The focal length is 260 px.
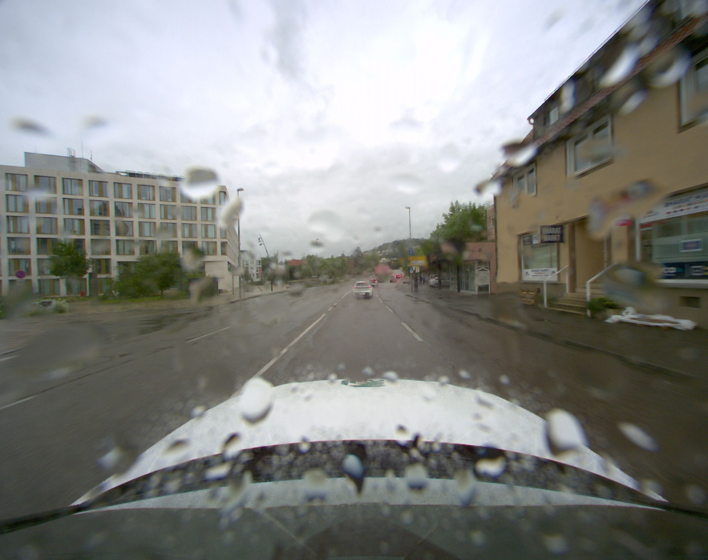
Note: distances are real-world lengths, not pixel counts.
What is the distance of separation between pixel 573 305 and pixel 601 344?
4.57 m

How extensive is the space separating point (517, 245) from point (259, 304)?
17.5m

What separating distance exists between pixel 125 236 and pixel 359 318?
54797mm

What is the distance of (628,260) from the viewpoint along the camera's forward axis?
8.07 metres

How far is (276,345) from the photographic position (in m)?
6.41

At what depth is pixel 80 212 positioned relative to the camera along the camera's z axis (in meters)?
44.1

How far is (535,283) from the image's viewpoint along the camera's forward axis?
1247cm

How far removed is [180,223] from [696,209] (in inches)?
2372

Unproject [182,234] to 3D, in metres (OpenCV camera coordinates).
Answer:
(-32.93, -8.04, 49.52)

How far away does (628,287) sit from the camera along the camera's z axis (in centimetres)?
808

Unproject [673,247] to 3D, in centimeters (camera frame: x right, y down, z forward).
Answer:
(875, -85, 736)

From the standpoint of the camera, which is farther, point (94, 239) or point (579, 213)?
point (94, 239)

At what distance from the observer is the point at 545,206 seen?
11.7 m

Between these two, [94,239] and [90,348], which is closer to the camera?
[90,348]

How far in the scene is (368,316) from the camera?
11.3 metres

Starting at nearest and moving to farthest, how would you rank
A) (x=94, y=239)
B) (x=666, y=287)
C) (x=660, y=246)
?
(x=666, y=287)
(x=660, y=246)
(x=94, y=239)

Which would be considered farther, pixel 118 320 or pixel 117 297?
pixel 117 297

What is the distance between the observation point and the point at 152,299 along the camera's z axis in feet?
97.9

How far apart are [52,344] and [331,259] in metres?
58.9

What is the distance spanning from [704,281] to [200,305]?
84.3ft

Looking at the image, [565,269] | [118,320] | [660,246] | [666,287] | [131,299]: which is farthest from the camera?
[131,299]

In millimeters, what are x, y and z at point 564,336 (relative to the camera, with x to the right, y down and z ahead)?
(4950, 1375, 6373)

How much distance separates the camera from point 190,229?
1972 inches
